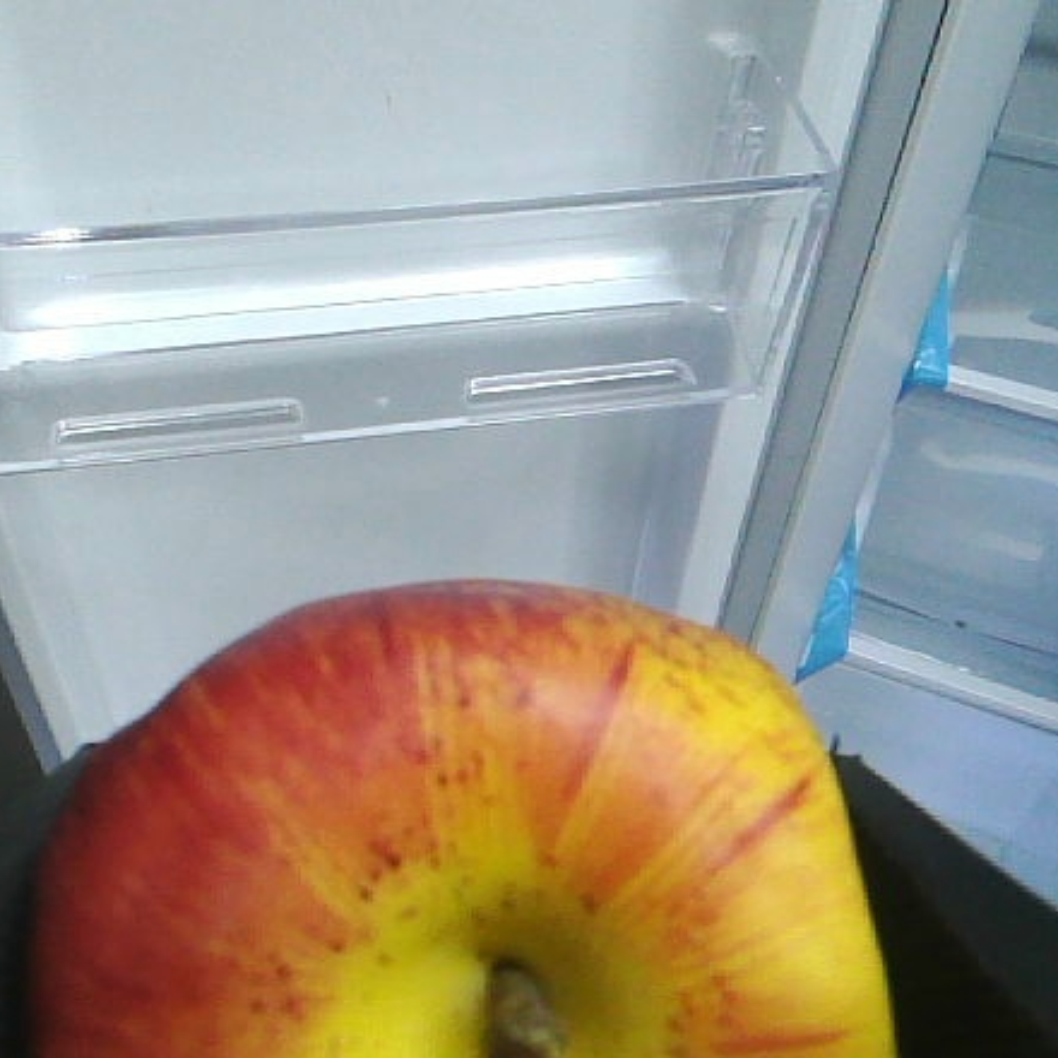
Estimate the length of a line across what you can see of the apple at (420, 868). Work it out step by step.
Real size ≈ 6.2 cm
Edge pixels: (42, 868), (857, 868)
Size in pixels = 857 - 42 = 815 px
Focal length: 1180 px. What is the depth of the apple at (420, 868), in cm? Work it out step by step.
Distance from the camera = focal length × real size / size in pixels = 1180 × 6.2 / 815 = 9.0 cm
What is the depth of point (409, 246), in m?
0.433
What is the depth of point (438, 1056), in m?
0.086
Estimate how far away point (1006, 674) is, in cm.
125.4
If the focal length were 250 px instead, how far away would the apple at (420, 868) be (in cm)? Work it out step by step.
Distance from the camera = focal length × real size / size in pixels = 250 × 6.2 / 815 = 1.9 cm
